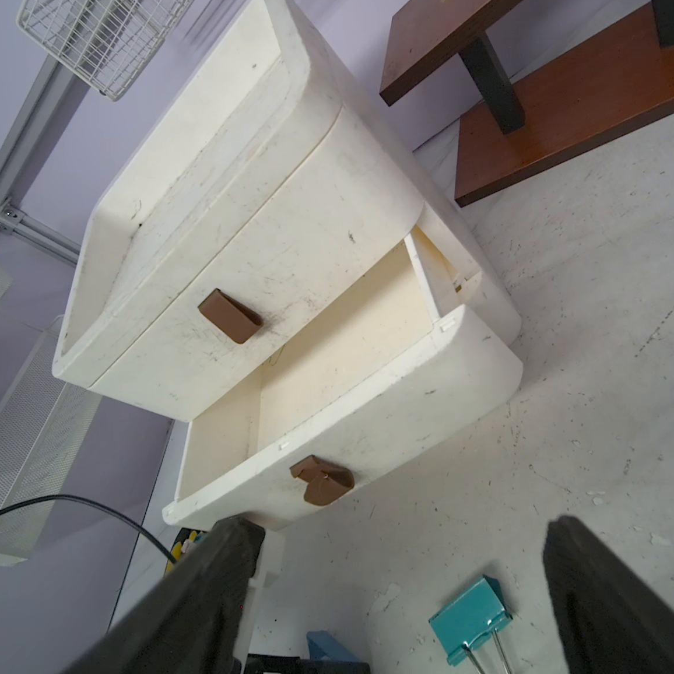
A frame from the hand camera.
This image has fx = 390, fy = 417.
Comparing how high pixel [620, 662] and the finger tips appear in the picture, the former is lower.
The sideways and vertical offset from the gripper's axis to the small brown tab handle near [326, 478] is 0.04 meters left and 0.11 meters down.
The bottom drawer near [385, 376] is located 0.13 meters from the end effector's fingertips.
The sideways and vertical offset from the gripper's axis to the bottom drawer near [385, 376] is 0.01 meters left and 0.04 meters down.
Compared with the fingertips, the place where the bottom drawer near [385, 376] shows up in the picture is higher.
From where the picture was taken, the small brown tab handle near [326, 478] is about 0.25 meters away.
